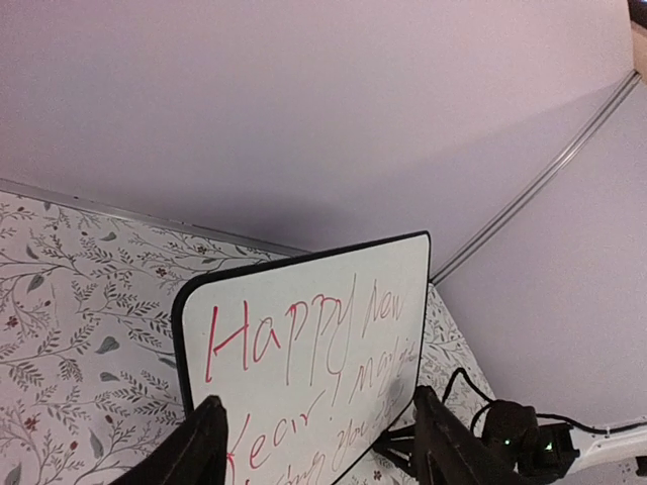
1. Is the spot at (379, 303) less than 70 cm out from the lens? Reply YES or NO.
YES
2. Say the depth of the spot at (118, 310).
36.8 cm
3. How far away does the spot at (297, 191) sit from the point where this was shot?
59.9 cm
4. Range to the spot at (92, 185)?
43.7 cm
5. From where this photo was taken, how far away is the spot at (233, 445)?
22.0 cm
6. What is the depth value of the spot at (167, 44)?
34.1 cm
